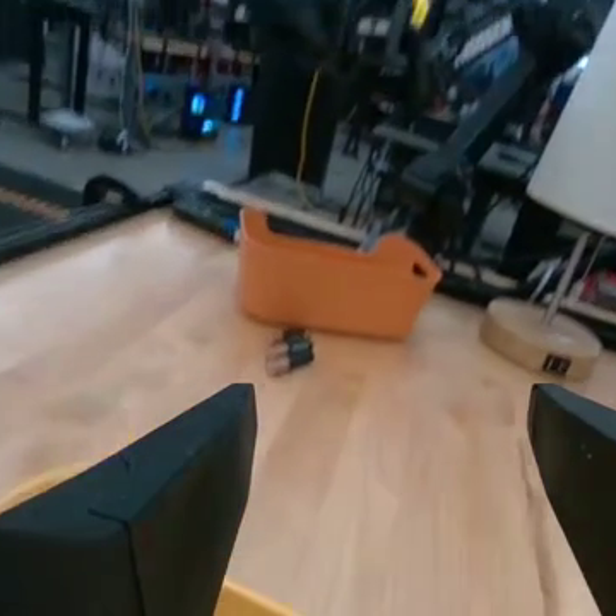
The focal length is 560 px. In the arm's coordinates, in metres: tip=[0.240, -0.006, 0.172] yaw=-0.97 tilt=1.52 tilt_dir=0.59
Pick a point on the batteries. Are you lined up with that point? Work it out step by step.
Batteries: at (291, 349)
Where the gripper would land if lowered straight down: below the image
Gap right in the image ~ -0.022 m
Gap up in the image ~ 0.334 m
Image right, in the arm's axes = (cos(yaw), sin(yaw)) = (cos(-0.97), sin(-0.97)) = (0.565, -0.825)
Image up, in the arm's axes = (-sin(yaw), cos(yaw)) = (0.825, 0.565)
Move = gap right * image right + gap up * image up = -0.022 * (0.565, -0.825) + 0.334 * (0.825, 0.565) = (0.263, 0.207) m
New position = tip + move = (0.240, -0.006) + (0.263, 0.207) = (0.503, 0.201) m
Length of the move = sqrt(0.263**2 + 0.207**2) = 0.335 m
Lined up (within 0.02 m)? 0.335 >= 0.02, so no
